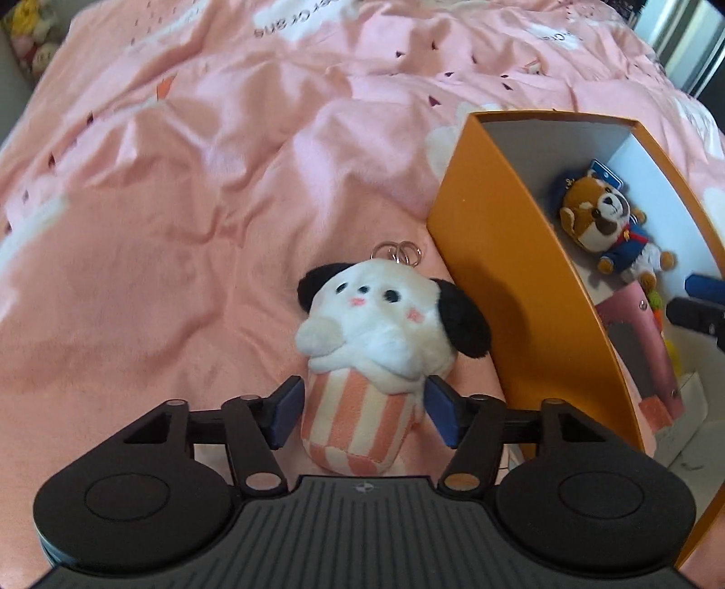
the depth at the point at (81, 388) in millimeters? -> It's 112 millimeters away.
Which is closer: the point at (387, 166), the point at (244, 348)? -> The point at (244, 348) is the nearer one.
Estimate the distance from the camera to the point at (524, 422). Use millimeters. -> Approximately 88 millimeters.
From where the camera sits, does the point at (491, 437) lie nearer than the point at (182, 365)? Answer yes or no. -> yes
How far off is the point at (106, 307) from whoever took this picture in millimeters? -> I'd estimate 140 millimeters.
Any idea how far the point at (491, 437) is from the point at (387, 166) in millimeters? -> Around 211 millimeters.
